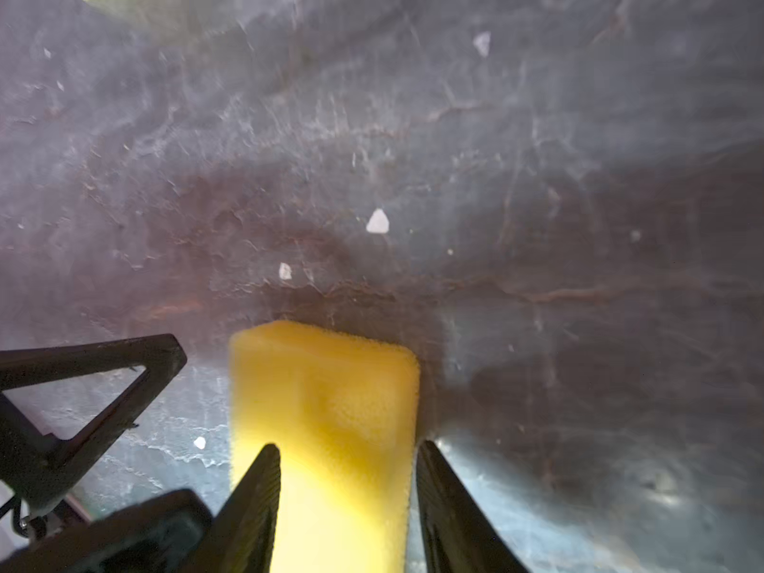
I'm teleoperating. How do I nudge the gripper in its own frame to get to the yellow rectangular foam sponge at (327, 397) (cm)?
0.4 centimeters to the left / 0.9 centimeters up / 1.5 centimeters forward
